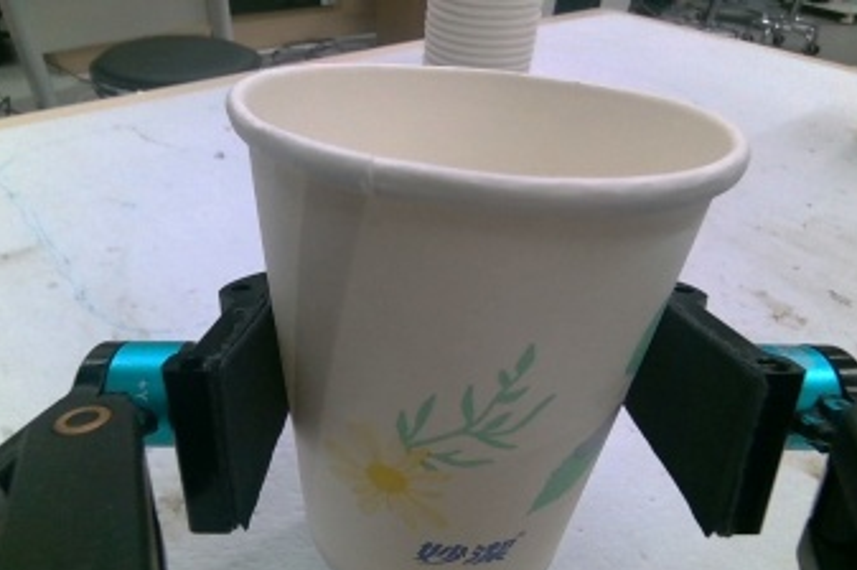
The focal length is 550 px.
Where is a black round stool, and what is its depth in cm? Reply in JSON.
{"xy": [153, 62], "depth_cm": 103.0}
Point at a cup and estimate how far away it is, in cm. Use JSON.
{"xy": [479, 225], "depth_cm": 5.7}
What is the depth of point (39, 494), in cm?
5.3
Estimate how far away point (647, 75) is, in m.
0.43
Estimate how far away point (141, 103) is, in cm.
33.1
